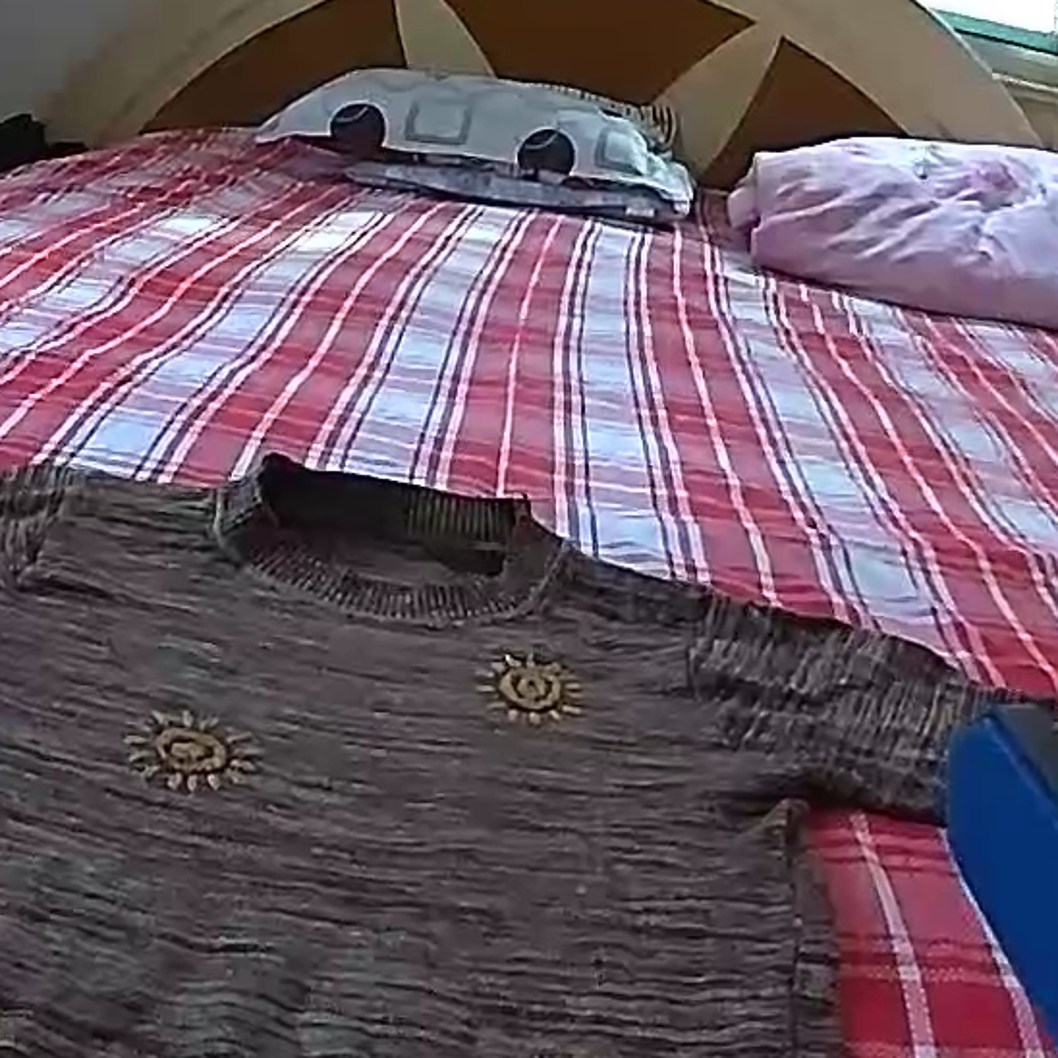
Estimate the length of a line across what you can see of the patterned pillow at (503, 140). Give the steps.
True span ≈ 59.5 cm
Edges: (282, 110), (683, 166)
Span in pixels = sqrt((683 - 282)^2 + (166 - 110)^2) = 405 px
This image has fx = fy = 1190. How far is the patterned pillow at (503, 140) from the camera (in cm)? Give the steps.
Distance = focal length * true span / span in pixels = 1190 * 59.5 / 405 = 174.8 cm
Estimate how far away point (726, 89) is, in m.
1.939
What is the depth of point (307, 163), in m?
1.827
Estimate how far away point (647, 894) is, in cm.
38.6
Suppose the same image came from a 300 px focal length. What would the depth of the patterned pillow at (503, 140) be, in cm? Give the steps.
Distance = focal length * true span / span in pixels = 300 * 59.5 / 405 = 44.1 cm
